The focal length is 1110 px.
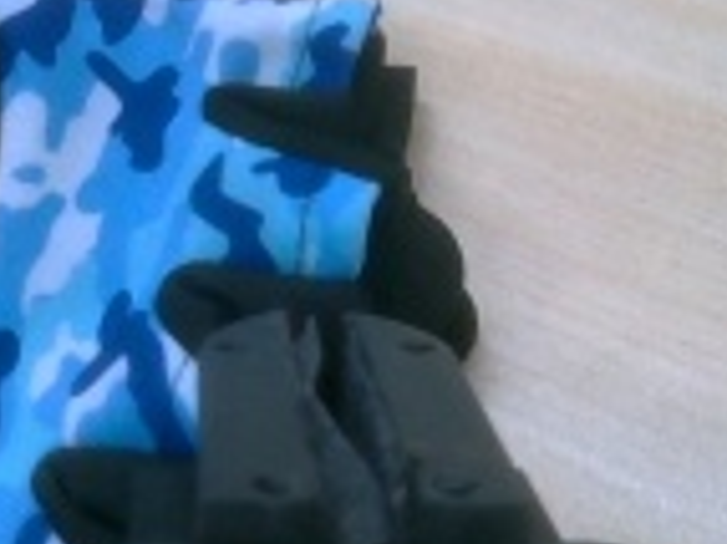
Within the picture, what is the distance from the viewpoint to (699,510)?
127 millimetres

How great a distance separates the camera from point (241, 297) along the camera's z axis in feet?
0.335

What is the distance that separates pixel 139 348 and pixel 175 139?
25 millimetres

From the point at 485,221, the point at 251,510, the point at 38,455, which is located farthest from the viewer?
the point at 485,221

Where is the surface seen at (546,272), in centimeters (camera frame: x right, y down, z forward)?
(2.2, 0.0, 14.3)

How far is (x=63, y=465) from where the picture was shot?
98 millimetres

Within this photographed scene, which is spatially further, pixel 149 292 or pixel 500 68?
pixel 500 68

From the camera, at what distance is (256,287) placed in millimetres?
103

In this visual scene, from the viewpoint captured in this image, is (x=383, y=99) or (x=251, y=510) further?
(x=383, y=99)

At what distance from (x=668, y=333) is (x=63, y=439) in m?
0.074

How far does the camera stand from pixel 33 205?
11.6 centimetres

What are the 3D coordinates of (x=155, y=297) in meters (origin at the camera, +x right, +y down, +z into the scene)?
(-0.020, 0.002, 0.105)

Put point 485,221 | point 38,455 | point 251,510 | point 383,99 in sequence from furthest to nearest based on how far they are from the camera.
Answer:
1. point 485,221
2. point 383,99
3. point 38,455
4. point 251,510

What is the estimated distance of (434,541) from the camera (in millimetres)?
73

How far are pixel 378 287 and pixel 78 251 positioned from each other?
0.032 meters

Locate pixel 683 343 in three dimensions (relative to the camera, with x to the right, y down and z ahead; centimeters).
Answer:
(3.7, 0.9, 13.6)

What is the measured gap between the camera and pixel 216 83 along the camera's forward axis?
0.387 feet

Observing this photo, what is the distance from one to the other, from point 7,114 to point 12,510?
0.045 m

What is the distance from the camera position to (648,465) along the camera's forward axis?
0.427 feet

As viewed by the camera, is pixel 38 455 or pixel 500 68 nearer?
pixel 38 455

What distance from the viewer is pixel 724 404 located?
0.132 metres
